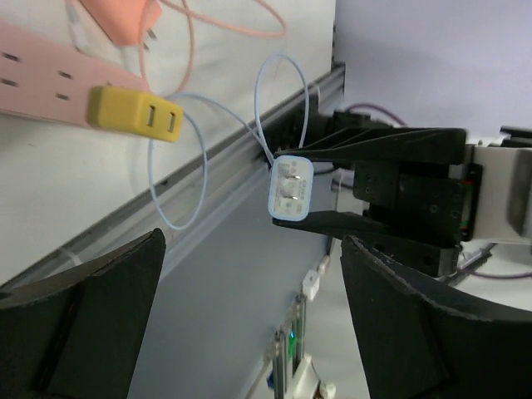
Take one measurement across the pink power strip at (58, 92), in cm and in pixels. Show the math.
Real size ~ 4.4 cm
Endpoints: (48, 120), (76, 50)
Size in the image = sqrt((76 - 48)**2 + (120 - 50)**2) = 75 px
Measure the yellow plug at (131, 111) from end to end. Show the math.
Real size ~ 5.8 cm
Endpoints: (88, 103), (181, 121)
Size in the image = sqrt((181 - 88)**2 + (121 - 103)**2) = 95 px
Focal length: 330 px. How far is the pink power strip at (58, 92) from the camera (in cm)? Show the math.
Depth = focal length * real size / size in the image = 330 * 4.4 / 75 = 19.4 cm
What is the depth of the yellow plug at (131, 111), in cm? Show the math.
Depth = focal length * real size / size in the image = 330 * 5.8 / 95 = 20.1 cm
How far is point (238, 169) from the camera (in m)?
0.441
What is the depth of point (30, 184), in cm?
21.3
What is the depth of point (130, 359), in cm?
11.3
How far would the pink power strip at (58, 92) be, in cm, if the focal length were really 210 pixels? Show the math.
Depth = focal length * real size / size in the image = 210 * 4.4 / 75 = 12.3 cm
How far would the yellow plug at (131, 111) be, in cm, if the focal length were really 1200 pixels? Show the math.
Depth = focal length * real size / size in the image = 1200 * 5.8 / 95 = 73.3 cm
